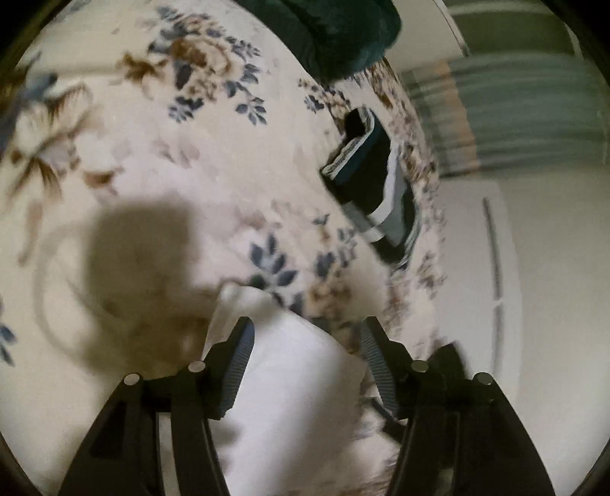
Find the floral bedspread and give the pixel.
(152, 160)
Give the depth of the small white garment at (300, 381) relative to the camera. Report lengths in centimeters. Leave out the unit.
24.3
I want to know how far the surface at (273, 327) is from the camera. Report lengths in centimeters. Leave out the unit.
22.4
